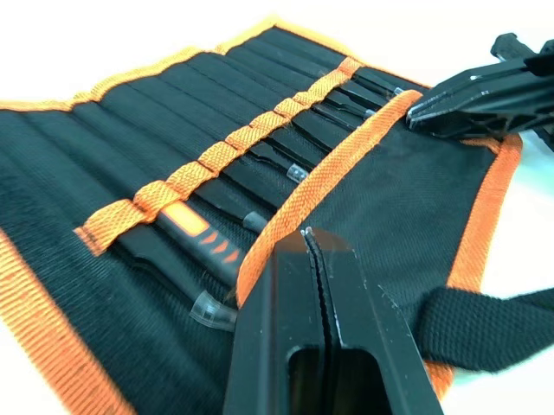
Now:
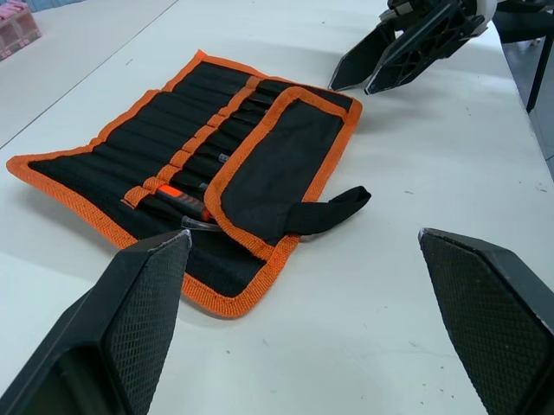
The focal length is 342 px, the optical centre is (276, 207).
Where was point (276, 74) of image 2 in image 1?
[382, 64]
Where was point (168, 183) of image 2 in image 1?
[185, 200]
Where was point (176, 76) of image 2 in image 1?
[234, 38]
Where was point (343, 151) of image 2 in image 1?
[500, 204]
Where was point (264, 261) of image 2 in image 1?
out of view
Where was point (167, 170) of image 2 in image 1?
[190, 173]
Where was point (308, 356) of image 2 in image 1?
out of view
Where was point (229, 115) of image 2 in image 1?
[311, 105]
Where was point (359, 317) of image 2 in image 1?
out of view
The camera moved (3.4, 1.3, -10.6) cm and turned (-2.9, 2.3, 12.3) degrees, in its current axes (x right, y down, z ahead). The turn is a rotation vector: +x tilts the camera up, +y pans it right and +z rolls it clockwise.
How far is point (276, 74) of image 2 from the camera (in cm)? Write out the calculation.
In image 1: (382, 64)
Lens distortion: small
Corrected for the turn = (382, 64) rotated by (2.9, -2.3, -12.3) degrees = (335, 27)
Shift in x = 335 - 276 = 59 px
Pixels from centre = 335 - 276 = 59 px
Depth = (focal length · move right - pixels from centre · move ahead) / shift = (342 · 3.4 - 59 · (-10.6)) / 59 = (1162.8 - (-625.4)) / 59 = 1788.2 / 59 = 30.3 cm
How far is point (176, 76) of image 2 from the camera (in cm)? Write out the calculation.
In image 1: (234, 38)
Lens distortion: small
Corrected for the turn = (234, 38) rotated by (2.9, -2.3, -12.3) degrees = (181, 29)
Shift in y = 29 - 76 = -47 px
Pixels from centre = 29 - 207 = -178 px
Depth = (focal length · move down - pixels from centre · move ahead) / shift = (342 · 1.3 - (-178) · (-10.6)) / (-47) = (444.6 - 1886.8) / (-47) = -1442.2 / (-47) = 30.7 cm
